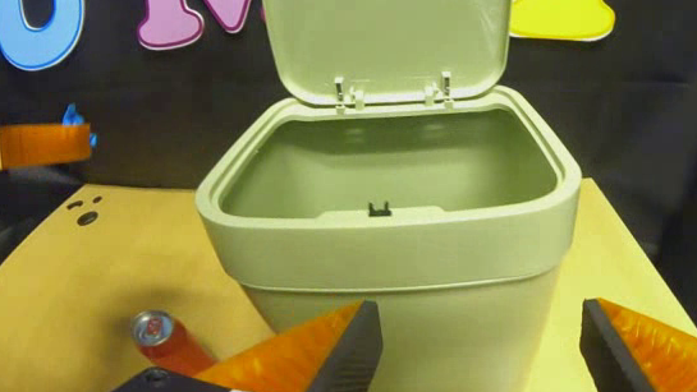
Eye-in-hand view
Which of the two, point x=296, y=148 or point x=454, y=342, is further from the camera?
point x=296, y=148

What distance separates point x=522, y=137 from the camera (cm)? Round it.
26 centimetres

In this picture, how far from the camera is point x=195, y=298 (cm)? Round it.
53 centimetres

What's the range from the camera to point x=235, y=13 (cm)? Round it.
47 centimetres

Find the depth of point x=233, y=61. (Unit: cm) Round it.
53 centimetres

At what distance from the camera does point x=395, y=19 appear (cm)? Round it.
28 centimetres

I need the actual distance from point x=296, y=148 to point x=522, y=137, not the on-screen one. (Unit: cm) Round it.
19 centimetres

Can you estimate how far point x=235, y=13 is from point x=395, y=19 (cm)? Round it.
29 centimetres

